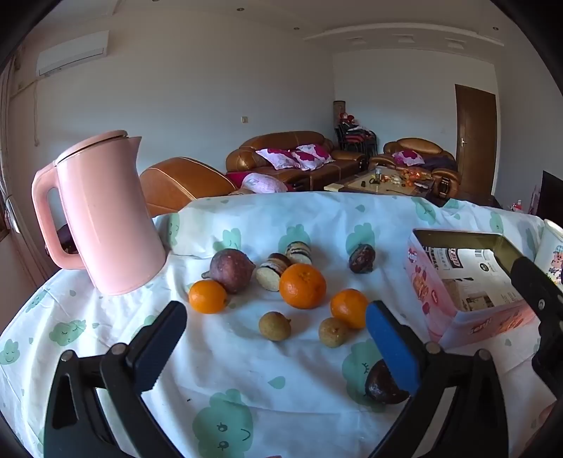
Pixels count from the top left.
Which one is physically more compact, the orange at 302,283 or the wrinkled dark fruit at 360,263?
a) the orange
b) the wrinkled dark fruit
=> b) the wrinkled dark fruit
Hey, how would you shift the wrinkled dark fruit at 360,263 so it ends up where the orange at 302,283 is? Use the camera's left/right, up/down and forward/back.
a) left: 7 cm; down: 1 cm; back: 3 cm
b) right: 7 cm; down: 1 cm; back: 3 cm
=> a) left: 7 cm; down: 1 cm; back: 3 cm
